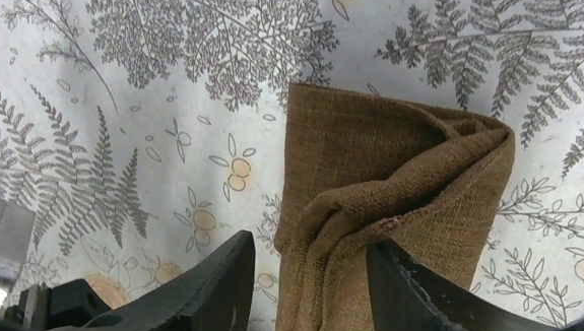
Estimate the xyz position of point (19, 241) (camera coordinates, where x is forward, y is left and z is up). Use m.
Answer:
(0.129, 0.079, -0.022)

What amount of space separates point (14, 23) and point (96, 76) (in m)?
0.054

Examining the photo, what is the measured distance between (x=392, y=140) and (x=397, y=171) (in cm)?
1.8

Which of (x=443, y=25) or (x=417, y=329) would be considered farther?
(x=443, y=25)

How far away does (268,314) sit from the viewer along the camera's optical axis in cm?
22.3

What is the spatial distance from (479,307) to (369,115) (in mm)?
98

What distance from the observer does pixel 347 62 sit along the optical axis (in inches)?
6.91

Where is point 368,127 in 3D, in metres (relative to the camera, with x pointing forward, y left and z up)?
(0.167, -0.029, 0.014)

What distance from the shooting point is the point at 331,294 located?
17.4 cm

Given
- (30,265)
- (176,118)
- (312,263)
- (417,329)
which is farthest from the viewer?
(30,265)

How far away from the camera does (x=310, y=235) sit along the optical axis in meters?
0.161

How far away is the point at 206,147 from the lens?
8.25 inches

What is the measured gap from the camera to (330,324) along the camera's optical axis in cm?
18.5

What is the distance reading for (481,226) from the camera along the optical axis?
160 millimetres

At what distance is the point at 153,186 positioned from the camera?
0.227m

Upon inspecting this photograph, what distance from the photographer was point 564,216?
0.528 feet

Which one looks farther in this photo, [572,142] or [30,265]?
[30,265]

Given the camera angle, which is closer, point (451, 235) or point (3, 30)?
point (451, 235)

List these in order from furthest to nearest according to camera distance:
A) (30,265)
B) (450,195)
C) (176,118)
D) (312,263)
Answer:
(30,265), (176,118), (312,263), (450,195)

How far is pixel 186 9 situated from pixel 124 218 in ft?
0.379

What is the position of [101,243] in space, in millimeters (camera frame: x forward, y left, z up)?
(252, 108, -44)

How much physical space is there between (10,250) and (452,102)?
153 mm

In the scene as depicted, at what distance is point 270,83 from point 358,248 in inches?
3.12
